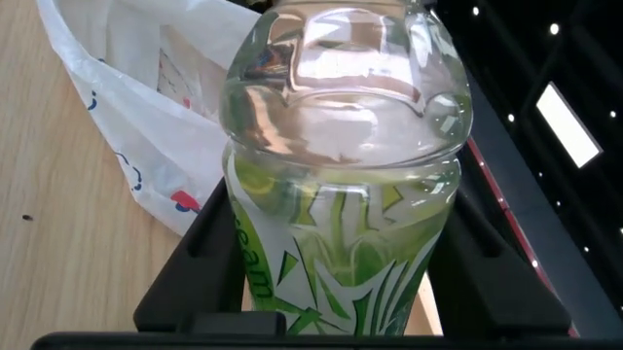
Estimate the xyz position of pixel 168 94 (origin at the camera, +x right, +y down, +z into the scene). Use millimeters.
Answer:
(-139, -80, 316)

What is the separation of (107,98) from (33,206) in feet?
0.22

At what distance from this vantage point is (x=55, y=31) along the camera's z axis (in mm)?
166

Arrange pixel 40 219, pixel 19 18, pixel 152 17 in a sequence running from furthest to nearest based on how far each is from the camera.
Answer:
pixel 152 17 → pixel 19 18 → pixel 40 219

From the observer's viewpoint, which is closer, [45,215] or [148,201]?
[45,215]

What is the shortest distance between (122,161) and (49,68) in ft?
0.25

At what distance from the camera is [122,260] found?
0.20 metres

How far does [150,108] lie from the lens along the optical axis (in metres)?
0.19

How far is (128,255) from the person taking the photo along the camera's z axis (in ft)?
0.67

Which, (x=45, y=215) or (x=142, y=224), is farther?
(x=142, y=224)

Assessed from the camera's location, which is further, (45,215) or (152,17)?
(152,17)

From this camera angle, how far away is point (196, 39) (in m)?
0.35

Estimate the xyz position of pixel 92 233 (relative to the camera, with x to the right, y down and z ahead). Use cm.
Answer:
(-12.7, 3.5, 18.6)

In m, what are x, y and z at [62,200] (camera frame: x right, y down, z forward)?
(-0.138, 0.014, 0.178)

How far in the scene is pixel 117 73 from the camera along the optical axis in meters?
0.18

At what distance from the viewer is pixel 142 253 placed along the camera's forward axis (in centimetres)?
21.3

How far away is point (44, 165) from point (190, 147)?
7.8 centimetres

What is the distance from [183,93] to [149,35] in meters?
0.06

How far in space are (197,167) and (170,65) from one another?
18.5cm

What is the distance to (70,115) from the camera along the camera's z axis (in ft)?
0.66

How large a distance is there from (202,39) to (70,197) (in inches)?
9.28

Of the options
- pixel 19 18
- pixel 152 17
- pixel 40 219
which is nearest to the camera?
pixel 40 219

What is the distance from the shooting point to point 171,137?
0.650 feet
